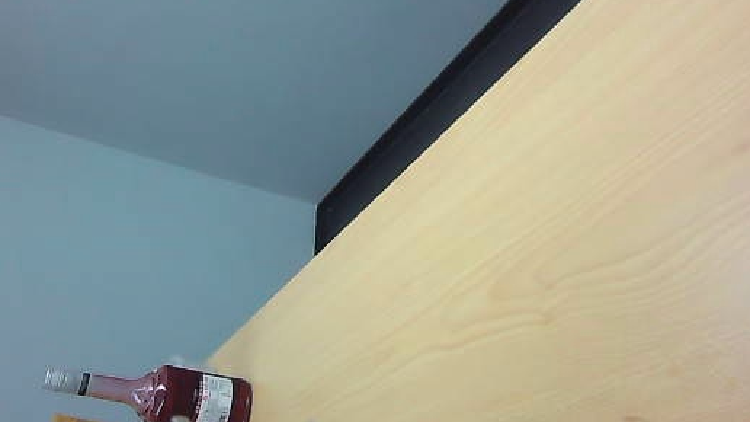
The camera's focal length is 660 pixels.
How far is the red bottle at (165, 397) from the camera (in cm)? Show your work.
Physical size: about 28.3 cm
Endpoints: (45, 378), (250, 411)
Size in pixels = sqrt((250 - 45)^2 + (411 - 378)^2) = 208 px
Depth = focal length * physical size / size in pixels = 660 * 28.3 / 208 = 89.8 cm
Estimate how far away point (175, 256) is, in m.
2.281
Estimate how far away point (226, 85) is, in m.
2.118
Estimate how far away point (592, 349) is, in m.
0.415
